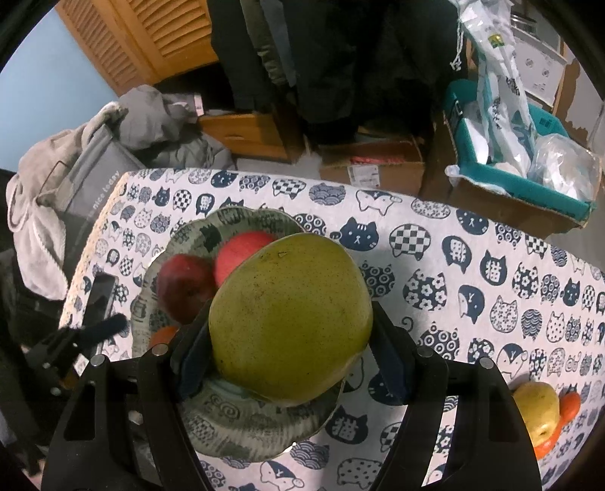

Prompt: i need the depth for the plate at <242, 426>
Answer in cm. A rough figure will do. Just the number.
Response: 18

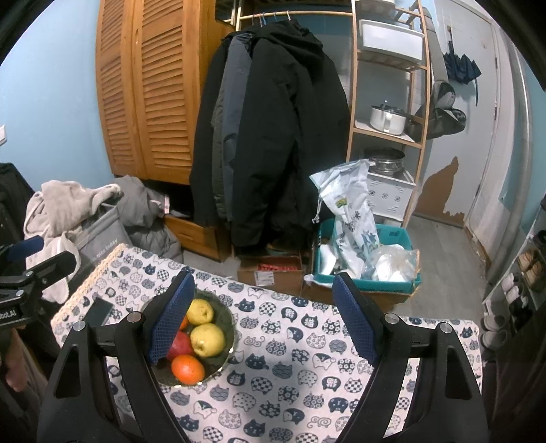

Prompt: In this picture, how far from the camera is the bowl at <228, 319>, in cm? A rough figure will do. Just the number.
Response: 40

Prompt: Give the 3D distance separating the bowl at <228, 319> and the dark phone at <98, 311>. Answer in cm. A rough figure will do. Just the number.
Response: 38

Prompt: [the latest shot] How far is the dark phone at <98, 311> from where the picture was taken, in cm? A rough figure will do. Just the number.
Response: 40

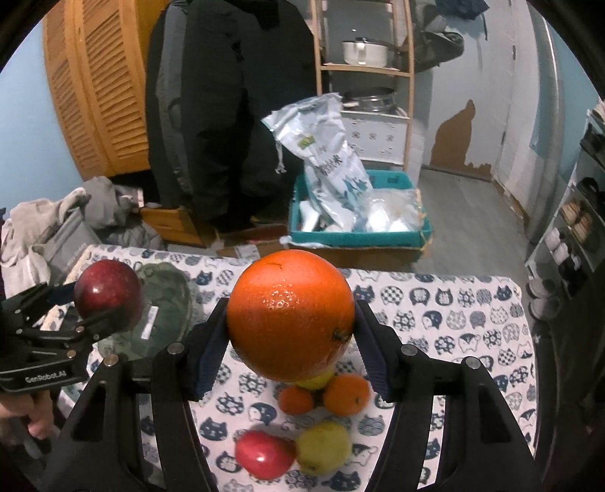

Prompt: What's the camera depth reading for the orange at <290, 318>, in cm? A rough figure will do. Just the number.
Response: 9

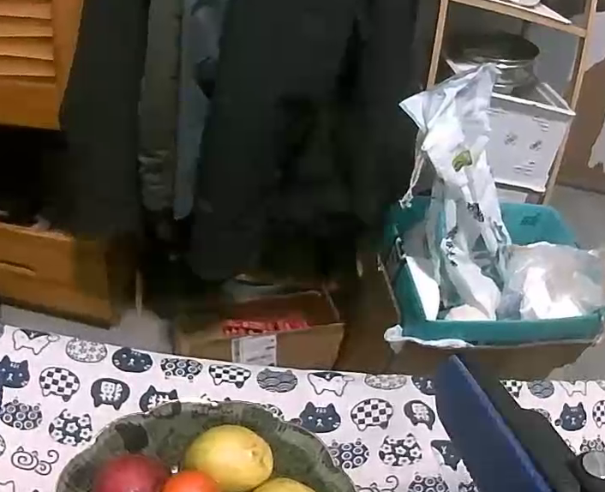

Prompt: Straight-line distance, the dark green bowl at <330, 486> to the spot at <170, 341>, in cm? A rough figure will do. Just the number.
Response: 65

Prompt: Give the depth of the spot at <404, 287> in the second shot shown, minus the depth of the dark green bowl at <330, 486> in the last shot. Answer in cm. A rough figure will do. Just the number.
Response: 11

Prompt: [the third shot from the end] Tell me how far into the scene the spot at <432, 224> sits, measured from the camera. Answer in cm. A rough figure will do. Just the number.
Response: 133

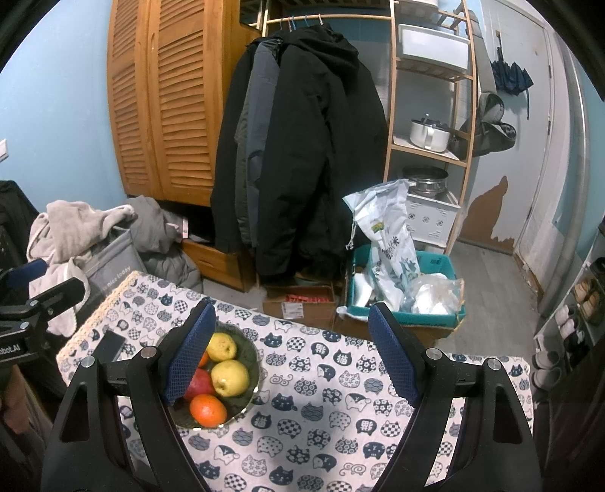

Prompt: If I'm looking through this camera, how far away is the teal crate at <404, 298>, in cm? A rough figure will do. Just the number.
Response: 59

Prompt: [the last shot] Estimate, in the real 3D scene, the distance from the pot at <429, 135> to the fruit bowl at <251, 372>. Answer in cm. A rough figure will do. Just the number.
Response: 82

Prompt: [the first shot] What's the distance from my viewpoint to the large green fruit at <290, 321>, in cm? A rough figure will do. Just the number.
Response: 7

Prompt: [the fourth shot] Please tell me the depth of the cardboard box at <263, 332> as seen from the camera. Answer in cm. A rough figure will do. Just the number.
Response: 85

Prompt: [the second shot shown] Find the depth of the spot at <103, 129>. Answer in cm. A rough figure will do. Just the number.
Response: 87

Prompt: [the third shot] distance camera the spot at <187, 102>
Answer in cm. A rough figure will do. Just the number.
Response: 46

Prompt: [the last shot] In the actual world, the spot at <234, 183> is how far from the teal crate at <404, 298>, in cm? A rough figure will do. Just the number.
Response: 59

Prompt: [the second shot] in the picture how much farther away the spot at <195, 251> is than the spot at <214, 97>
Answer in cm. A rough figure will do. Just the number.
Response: 51

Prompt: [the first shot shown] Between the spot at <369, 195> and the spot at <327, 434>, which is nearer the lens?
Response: spot at <327, 434>

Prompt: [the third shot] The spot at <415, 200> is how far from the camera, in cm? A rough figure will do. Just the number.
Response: 46

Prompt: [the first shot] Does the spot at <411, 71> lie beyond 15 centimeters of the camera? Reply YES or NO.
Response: YES.

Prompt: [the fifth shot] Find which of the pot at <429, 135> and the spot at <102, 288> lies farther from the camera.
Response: pot at <429, 135>

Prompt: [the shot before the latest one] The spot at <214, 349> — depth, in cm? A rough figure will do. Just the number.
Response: 84

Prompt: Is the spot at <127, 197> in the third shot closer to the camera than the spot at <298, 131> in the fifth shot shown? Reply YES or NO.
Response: NO.

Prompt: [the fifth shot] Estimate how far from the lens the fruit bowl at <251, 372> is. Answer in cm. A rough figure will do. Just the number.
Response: 38

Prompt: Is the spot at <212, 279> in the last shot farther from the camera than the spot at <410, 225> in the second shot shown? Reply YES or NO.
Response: NO.

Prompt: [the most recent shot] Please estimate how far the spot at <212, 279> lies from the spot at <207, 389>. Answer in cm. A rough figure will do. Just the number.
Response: 83

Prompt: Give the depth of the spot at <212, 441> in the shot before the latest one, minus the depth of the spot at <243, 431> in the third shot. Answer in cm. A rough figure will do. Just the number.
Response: 16

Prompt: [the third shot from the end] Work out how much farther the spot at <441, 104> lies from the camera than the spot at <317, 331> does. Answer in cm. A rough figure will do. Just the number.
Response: 98

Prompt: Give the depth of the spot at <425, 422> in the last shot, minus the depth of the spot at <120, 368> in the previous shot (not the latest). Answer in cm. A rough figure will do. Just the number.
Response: -45

